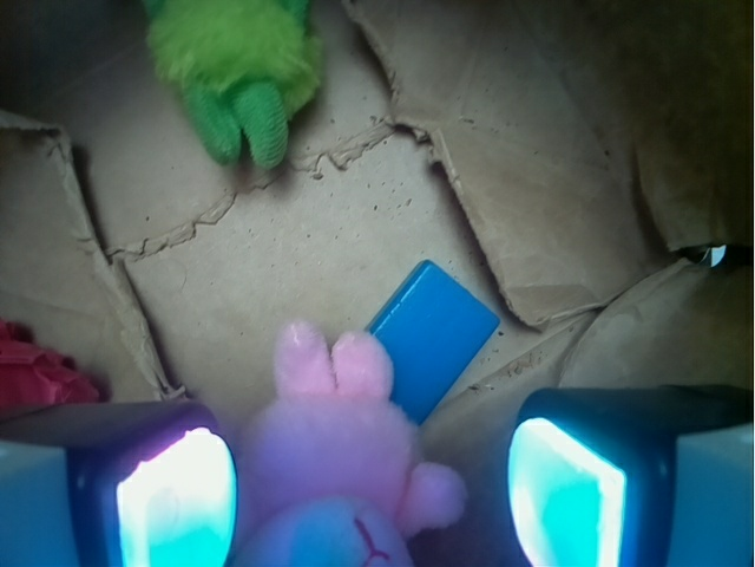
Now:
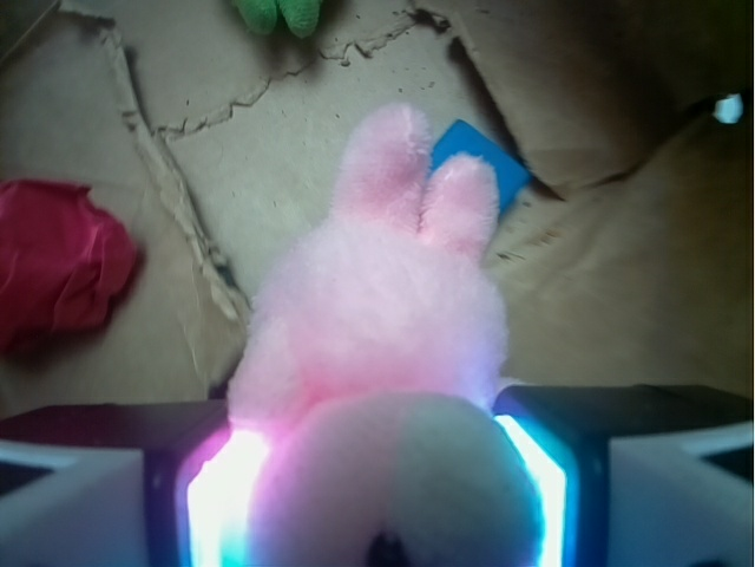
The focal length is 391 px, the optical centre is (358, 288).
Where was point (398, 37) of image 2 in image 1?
[375, 146]
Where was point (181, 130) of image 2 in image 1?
[140, 253]
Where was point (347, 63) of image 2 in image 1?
[319, 175]
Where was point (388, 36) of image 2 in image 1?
[365, 145]
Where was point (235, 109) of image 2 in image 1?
[198, 228]
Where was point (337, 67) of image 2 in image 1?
[309, 181]
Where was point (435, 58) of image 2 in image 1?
[414, 172]
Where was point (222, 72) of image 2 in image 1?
[183, 184]
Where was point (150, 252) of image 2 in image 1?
[113, 386]
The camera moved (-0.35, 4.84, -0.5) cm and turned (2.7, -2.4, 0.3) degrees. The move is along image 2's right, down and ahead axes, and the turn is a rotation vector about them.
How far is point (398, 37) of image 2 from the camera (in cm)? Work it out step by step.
Match in image 1: (375, 146)
Lens distortion: too large to triangulate
Depth ~ 13.3 cm
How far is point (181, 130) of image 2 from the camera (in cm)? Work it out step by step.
Match in image 1: (140, 253)
Lens distortion: small
With the camera's turn undone = (140, 253) rotated by (-2.7, 2.4, -0.3) degrees = (161, 273)
Parallax in y = 273 - 130 = 143 px
Pixels from centre = 273 - 288 = -15 px
Depth = (focal length * move down - pixels from centre * move ahead) / parallax = (391 * 4.84 - (-15) * (-0.5)) / 143 = (1892.44 - 7.5) / 143 = 1884.94 / 143 = 13.2 cm
